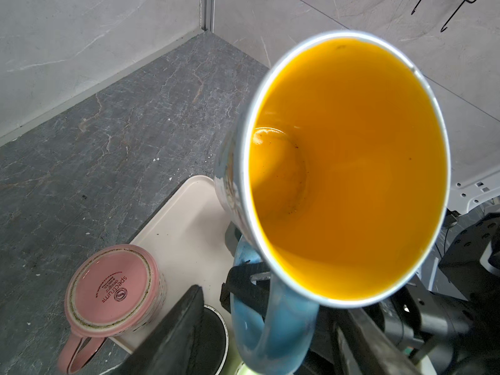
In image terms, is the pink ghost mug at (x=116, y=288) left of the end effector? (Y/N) Y
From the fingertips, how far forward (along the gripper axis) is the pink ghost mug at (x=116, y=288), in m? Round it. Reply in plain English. Looking down the gripper's axis, the fingertips are behind the pink ghost mug at (x=116, y=288) by 0.10 metres.
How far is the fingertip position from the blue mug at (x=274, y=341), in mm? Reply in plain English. The Euclidean distance from the gripper fingertips to the blue mug at (x=274, y=341) is 16 millimetres.
